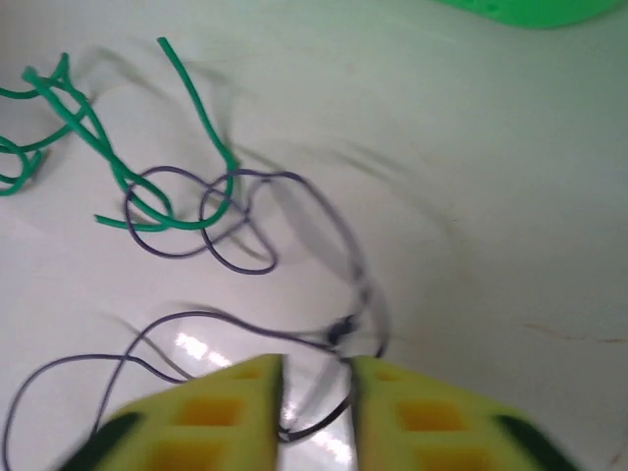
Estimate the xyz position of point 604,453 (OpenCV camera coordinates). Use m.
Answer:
(0.087, 0.065, 0.114)

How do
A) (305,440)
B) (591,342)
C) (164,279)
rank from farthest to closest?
1. (164,279)
2. (305,440)
3. (591,342)

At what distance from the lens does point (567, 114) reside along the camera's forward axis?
123 mm

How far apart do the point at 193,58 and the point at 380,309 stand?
128 millimetres

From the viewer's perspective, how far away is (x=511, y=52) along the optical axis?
0.129 m

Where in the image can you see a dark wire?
[339, 334]

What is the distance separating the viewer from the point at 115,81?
6.81 inches

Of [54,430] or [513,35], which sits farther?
[54,430]

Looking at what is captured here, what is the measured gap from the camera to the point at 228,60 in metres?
0.158

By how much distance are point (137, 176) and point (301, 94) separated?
0.076m

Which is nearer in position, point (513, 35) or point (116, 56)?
point (513, 35)

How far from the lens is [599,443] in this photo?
0.115 meters

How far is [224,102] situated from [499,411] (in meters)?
0.142

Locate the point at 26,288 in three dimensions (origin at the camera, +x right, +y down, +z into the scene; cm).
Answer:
(-13.4, 2.5, 17.8)

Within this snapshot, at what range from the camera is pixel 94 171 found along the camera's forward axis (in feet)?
0.565

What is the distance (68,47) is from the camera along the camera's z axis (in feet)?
0.597

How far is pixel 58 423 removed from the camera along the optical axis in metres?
0.168

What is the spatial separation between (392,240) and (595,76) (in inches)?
3.25
